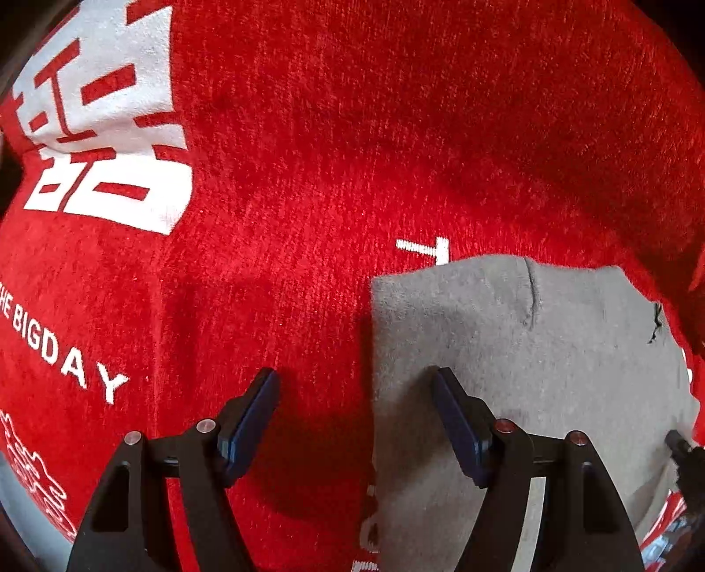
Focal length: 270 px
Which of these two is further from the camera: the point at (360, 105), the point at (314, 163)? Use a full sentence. Between the point at (360, 105) and the point at (314, 163), the object deeper in the scene is the point at (314, 163).
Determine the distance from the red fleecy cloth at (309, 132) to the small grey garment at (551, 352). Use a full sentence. Taking depth into account, the red fleecy cloth at (309, 132) and the small grey garment at (551, 352) are 205 mm apart.
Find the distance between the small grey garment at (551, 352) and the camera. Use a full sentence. From the lens, the small grey garment at (551, 352) is about 135 mm away.
